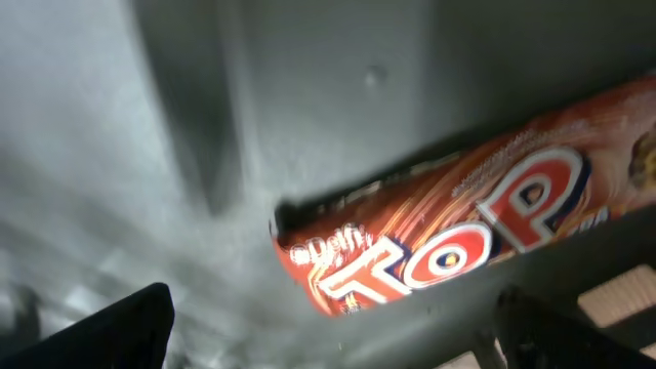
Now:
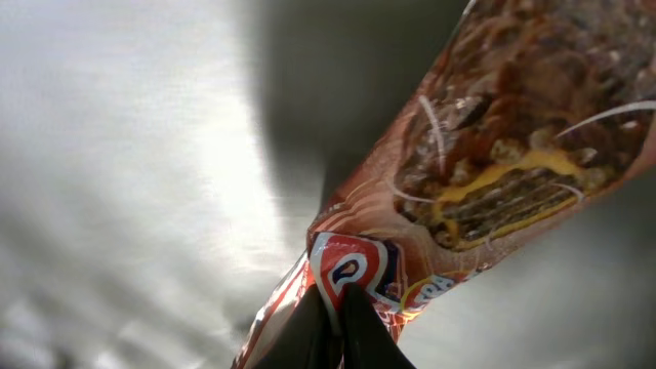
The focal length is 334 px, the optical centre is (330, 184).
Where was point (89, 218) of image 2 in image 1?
[77, 140]
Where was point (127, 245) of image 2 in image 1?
[119, 170]
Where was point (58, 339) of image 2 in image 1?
[24, 278]
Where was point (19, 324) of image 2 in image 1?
out of view
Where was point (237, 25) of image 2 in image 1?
out of view
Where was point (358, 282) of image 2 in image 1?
moved
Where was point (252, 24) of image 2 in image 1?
out of view
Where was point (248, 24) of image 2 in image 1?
out of view
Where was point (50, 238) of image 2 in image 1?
[26, 162]
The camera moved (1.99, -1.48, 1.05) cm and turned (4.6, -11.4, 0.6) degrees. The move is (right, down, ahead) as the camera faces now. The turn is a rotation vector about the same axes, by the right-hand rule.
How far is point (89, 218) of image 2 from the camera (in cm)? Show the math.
Same point in image 1: (77, 140)
Lens distortion: small
Corrected for the turn = (77, 140) rotated by (-4.6, 11.4, -0.6) degrees = (170, 173)
Shift in x = 170 - 89 = 81 px
Pixels from centre = 170 - 330 = -160 px
Depth = (focal length × move right - pixels from centre × move ahead) / shift = (334 × 1.99 - (-160) × 1.05) / 81 = (664.66 - (-168)) / 81 = 832.66 / 81 = 10.3 cm
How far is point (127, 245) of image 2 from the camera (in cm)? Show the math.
Same point in image 1: (119, 170)
Lens distortion: small
Corrected for the turn = (119, 170) rotated by (-4.6, 11.4, -0.6) degrees = (203, 199)
Shift in x = 203 - 127 = 76 px
Pixels from centre = 203 - 330 = -127 px
Depth = (focal length × move right - pixels from centre × move ahead) / shift = (334 × 1.99 - (-127) × 1.05) / 76 = (664.66 - (-133.35)) / 76 = 798.01 / 76 = 10.5 cm
